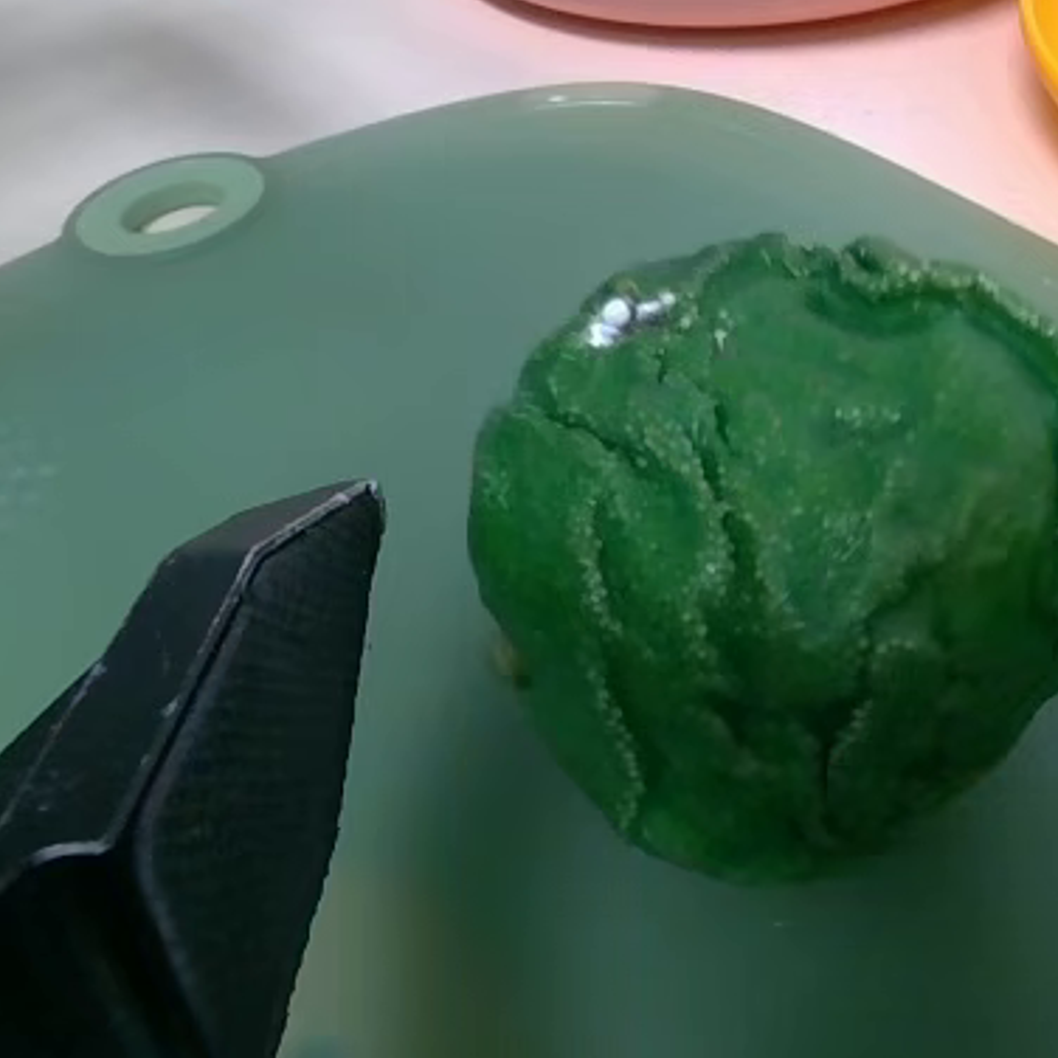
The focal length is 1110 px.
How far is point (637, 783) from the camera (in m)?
0.091
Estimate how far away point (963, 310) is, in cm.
9.5
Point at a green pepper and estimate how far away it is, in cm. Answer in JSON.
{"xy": [792, 541], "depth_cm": 8.4}
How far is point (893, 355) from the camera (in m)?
0.093
